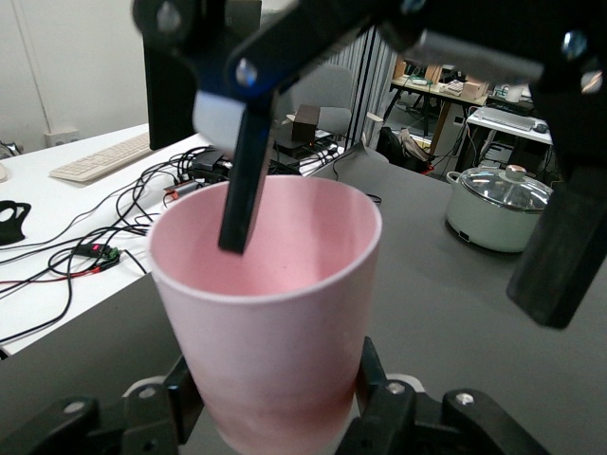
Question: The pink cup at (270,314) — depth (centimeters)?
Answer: 8.0 cm.

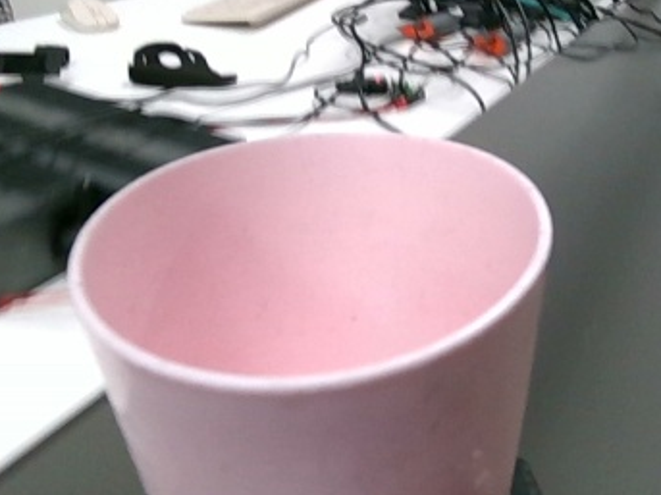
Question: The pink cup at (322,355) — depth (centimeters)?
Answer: 15.3 cm.

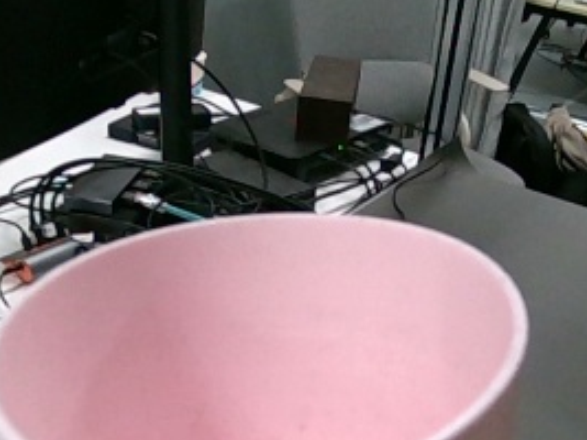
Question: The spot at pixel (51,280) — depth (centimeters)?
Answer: 12.2 cm.

